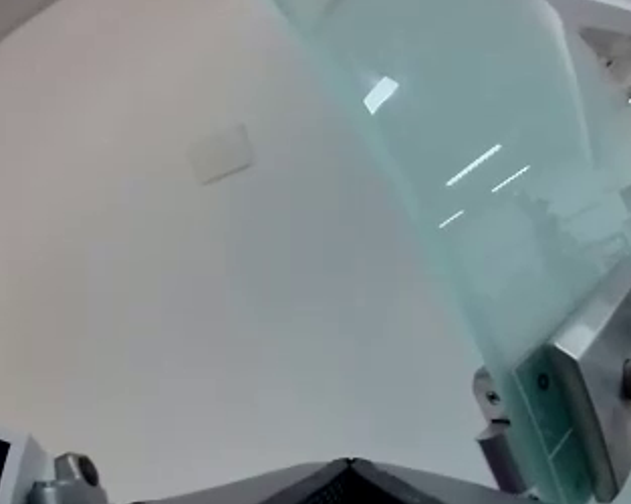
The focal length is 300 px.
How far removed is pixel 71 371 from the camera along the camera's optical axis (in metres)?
0.411

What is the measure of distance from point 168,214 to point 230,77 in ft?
1.003

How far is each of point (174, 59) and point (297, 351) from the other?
651mm

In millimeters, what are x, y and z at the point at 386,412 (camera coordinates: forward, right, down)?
(385, 98, 228)

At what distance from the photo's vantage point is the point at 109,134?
0.547m

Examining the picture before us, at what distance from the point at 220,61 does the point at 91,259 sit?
0.453 m

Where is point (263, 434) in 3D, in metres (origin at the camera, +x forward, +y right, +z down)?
(0.379, -0.080, 0.253)

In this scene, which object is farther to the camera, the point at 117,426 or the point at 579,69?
the point at 579,69

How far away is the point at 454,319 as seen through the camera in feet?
1.408

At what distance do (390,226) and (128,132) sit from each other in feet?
1.703

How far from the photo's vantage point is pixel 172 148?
52.8 centimetres

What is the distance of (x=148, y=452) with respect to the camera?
37.1 cm

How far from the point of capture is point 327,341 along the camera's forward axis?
42.1cm

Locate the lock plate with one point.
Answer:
(613, 388)

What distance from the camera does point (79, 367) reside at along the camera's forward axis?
41.2 centimetres

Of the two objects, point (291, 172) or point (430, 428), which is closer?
point (430, 428)

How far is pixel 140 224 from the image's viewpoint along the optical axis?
19.04 inches
